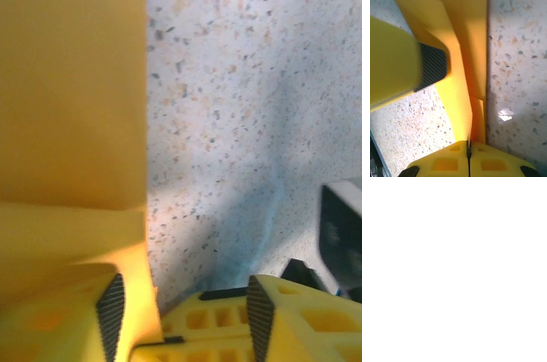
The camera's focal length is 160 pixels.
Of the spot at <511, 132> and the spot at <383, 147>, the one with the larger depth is the spot at <383, 147>.
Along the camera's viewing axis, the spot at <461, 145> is 8.2 cm out.
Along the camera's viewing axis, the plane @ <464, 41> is 8.6 cm out.
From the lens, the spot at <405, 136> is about 19.0 cm away.
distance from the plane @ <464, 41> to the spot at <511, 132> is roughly 5.3 cm
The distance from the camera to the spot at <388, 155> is 27.0 cm.
